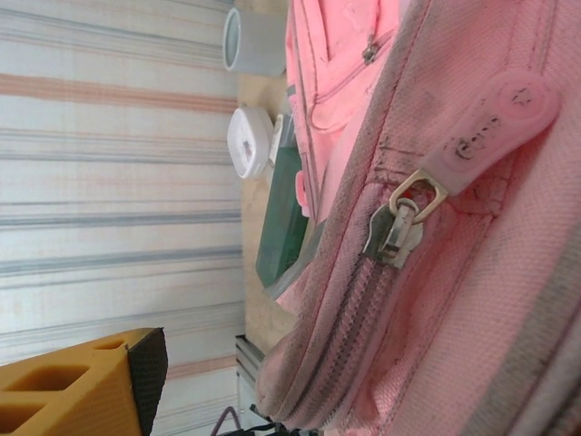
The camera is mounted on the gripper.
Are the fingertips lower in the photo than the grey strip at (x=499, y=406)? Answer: No.
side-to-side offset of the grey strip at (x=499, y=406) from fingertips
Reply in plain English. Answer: Should be 1.4 inches right.
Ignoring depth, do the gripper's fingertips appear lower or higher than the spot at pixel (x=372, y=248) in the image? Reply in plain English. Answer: In the image, the gripper's fingertips appear lower than the spot at pixel (x=372, y=248).
